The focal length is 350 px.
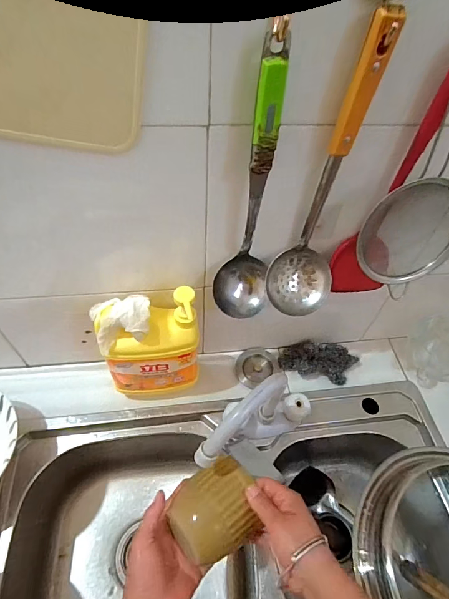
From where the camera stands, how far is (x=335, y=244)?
491 mm

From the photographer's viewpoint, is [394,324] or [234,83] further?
[394,324]

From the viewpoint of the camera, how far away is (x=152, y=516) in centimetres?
40.2

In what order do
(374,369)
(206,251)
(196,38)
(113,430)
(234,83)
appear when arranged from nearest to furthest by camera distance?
(196,38), (234,83), (206,251), (113,430), (374,369)

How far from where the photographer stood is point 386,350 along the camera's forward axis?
2.373 ft

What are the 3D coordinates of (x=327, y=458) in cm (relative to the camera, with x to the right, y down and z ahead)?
(21.5, 33.0, 73.7)

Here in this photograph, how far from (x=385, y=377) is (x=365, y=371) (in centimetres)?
3.9

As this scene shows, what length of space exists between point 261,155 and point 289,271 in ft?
0.68

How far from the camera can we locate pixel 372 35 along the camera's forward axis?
28.8cm

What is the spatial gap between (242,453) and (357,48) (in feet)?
1.83

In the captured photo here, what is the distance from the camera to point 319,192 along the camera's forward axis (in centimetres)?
41.7

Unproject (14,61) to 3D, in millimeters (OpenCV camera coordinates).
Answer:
(-169, -191, 285)

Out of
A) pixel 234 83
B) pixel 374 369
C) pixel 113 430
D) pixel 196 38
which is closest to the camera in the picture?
pixel 196 38

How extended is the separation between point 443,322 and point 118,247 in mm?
579

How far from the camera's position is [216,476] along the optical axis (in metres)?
0.42

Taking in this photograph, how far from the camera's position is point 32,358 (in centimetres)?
67.5

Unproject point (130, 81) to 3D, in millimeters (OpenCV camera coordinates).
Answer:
(-82, -189, 307)

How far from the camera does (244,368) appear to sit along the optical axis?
2.247ft

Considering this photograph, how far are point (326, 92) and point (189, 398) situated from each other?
499mm

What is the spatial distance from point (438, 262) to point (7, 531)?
70.4 centimetres

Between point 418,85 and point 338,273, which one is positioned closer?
point 418,85

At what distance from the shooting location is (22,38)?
0.902 feet

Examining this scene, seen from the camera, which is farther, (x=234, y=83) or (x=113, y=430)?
(x=113, y=430)
